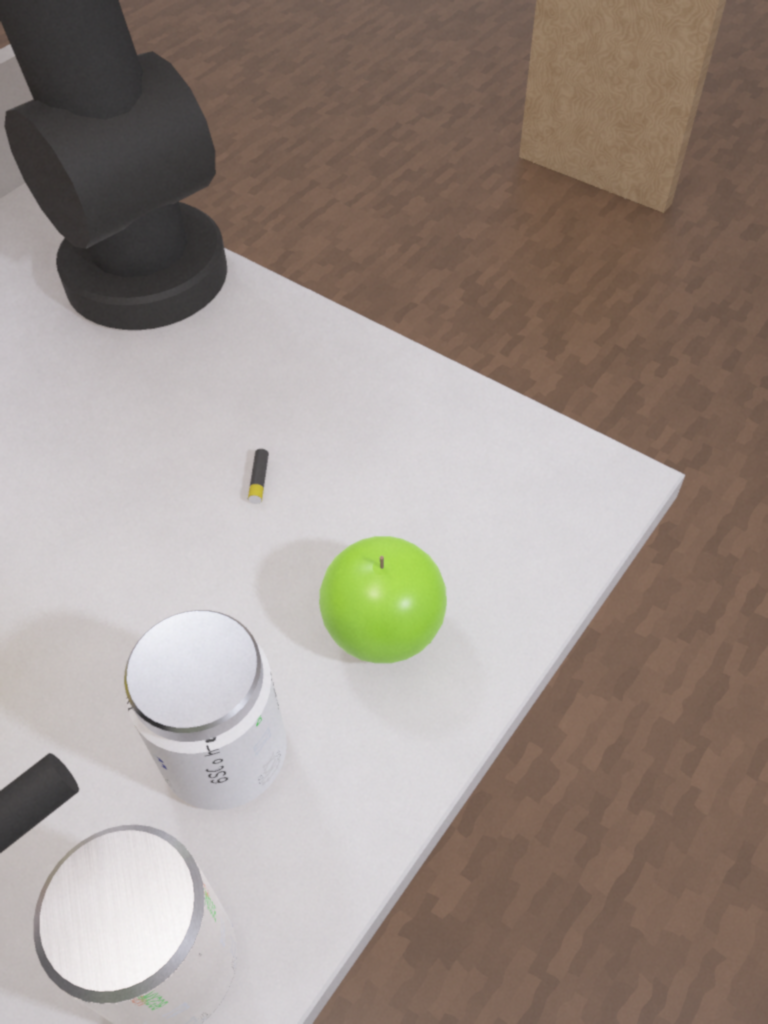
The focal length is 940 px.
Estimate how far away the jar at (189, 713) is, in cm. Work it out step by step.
Actual size ~ 7.2 cm
Endpoints: (136, 727), (275, 693)
Size in the image = sqrt((275 - 136)**2 + (727 - 693)**2) = 143 px
Distance = focal length * actual size / size in the image = 940 * 7.2 / 143 = 47.3 cm
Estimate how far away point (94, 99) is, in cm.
66.3
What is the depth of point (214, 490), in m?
0.68
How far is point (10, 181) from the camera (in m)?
0.90
